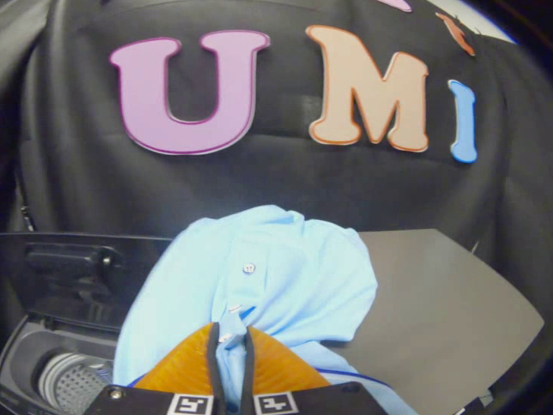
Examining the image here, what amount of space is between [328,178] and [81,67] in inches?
23.32

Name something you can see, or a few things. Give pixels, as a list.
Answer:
- light blue shirt (259, 287)
- washing machine (47, 371)
- grey counter (441, 318)

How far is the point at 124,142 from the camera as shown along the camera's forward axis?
0.411 metres

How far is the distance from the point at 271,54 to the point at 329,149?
243 mm

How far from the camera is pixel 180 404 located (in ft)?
0.153

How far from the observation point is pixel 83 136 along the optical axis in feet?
1.247

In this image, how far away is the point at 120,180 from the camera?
0.436 meters

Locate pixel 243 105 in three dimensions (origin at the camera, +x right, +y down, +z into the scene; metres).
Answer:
(-0.053, -0.215, 0.419)

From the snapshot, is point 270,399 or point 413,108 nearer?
point 270,399

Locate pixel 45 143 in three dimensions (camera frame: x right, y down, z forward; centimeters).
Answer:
(-48.2, -18.2, 34.5)

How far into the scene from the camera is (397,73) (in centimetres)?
42.5

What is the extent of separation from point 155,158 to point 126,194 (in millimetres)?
110

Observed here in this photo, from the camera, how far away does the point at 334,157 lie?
493mm

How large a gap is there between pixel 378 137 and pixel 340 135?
9.3cm

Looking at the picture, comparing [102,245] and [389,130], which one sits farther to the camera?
[389,130]

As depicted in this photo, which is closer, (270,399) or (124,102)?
(270,399)

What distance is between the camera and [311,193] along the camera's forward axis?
51.9cm

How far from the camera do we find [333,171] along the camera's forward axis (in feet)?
1.658
